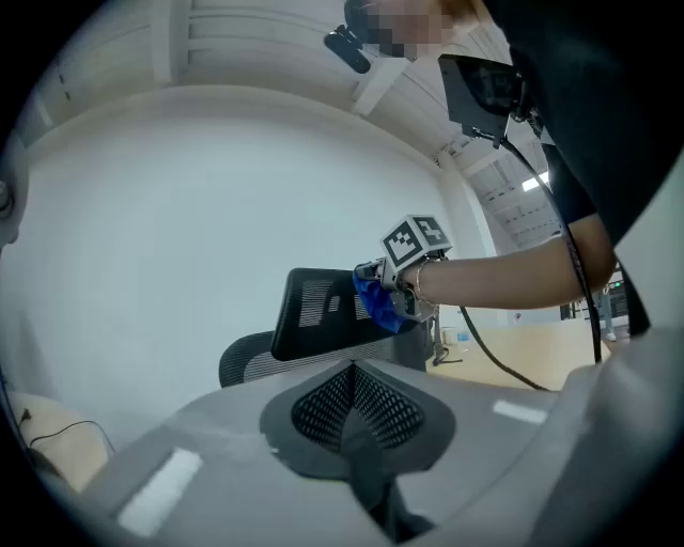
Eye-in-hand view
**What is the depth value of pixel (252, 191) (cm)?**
71.4

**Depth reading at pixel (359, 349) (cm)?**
33.7

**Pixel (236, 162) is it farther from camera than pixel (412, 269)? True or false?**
true

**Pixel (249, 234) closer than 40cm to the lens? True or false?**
false

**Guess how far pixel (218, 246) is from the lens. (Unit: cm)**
59.6

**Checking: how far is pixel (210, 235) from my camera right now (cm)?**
58.4

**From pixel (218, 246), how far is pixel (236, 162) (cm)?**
51.4

